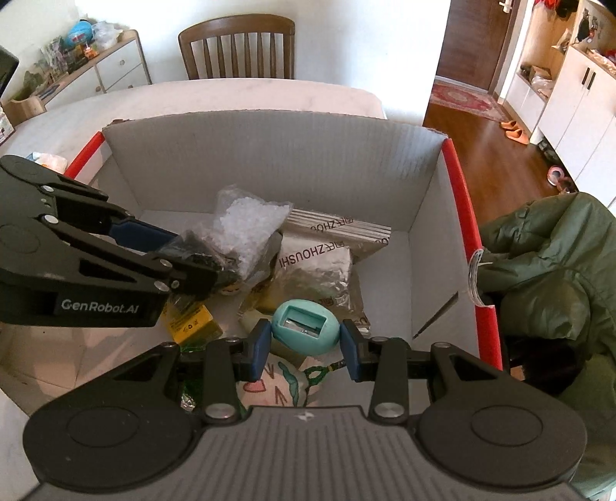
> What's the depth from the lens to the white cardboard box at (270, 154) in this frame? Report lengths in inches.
8.0 in
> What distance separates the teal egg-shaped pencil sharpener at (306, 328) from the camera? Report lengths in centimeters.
14.3 cm
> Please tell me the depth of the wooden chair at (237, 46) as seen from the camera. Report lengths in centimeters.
86.4 cm
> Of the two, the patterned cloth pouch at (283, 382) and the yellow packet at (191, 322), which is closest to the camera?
the patterned cloth pouch
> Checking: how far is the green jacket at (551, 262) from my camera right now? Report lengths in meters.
0.347 m
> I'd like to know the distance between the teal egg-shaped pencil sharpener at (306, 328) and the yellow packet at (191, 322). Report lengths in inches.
3.3 in
